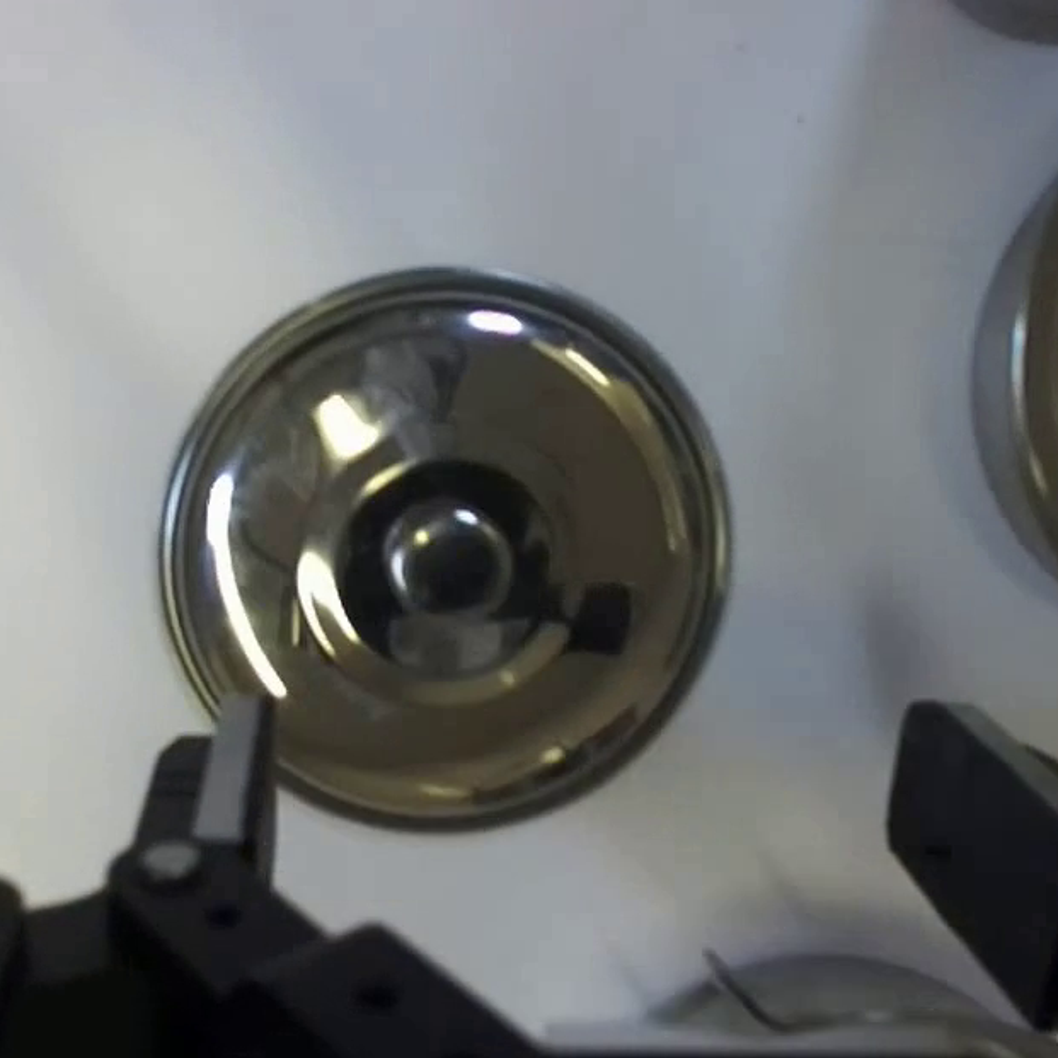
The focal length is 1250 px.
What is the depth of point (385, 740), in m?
0.206
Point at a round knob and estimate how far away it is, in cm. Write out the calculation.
Pixel: (450, 551)
Opposite edges: (384, 557), (511, 557)
Size in pixels = 511 - 384 = 127 px
Physical size ≈ 2.1 cm
Distance = focal length * physical size / size in pixels = 1250 * 2.1 / 127 = 20.7 cm
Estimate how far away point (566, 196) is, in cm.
19.5
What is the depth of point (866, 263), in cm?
19.6
